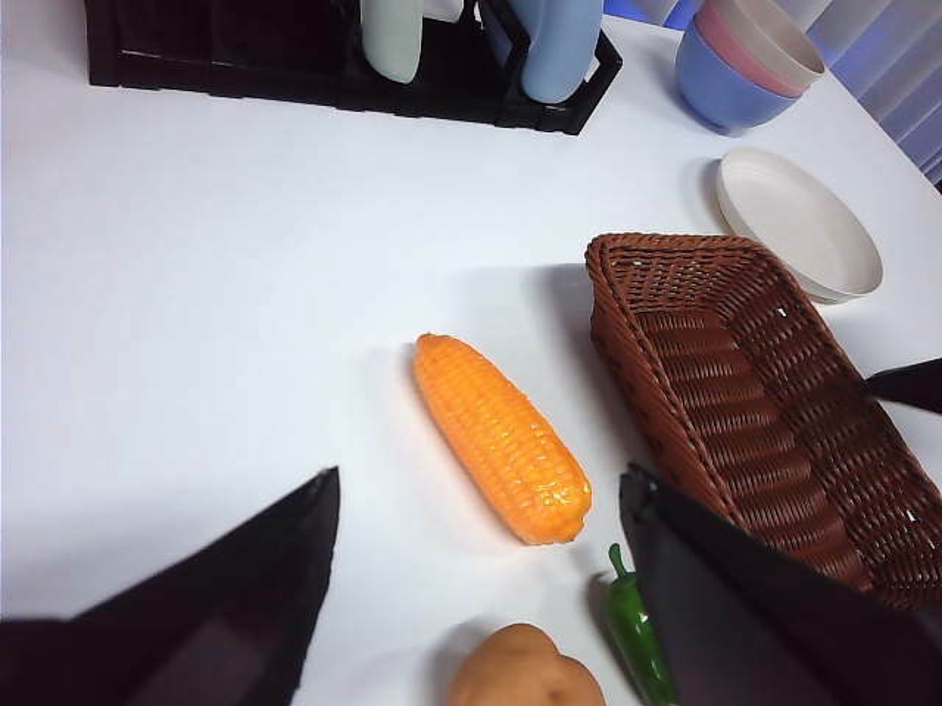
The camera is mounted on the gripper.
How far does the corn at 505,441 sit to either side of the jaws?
Right 0.012 m.
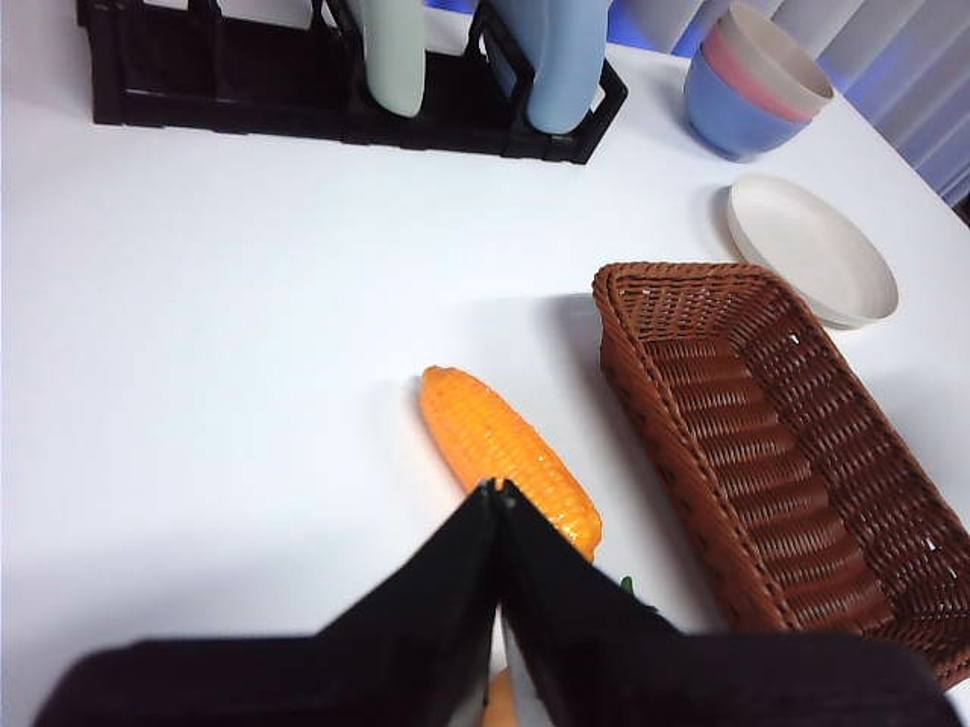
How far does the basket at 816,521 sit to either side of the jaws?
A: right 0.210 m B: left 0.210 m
A
